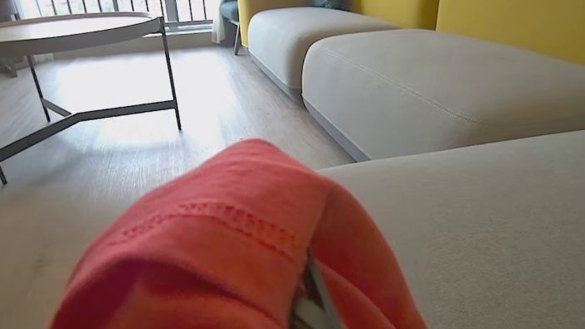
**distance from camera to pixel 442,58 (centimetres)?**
111.3 centimetres

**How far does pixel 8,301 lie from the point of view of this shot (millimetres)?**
843 millimetres

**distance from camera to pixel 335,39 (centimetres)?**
154.4 centimetres

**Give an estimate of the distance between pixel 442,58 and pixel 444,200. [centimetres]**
77.2 centimetres

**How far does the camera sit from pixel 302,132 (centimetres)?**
161.5 centimetres

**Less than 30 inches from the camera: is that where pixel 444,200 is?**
yes

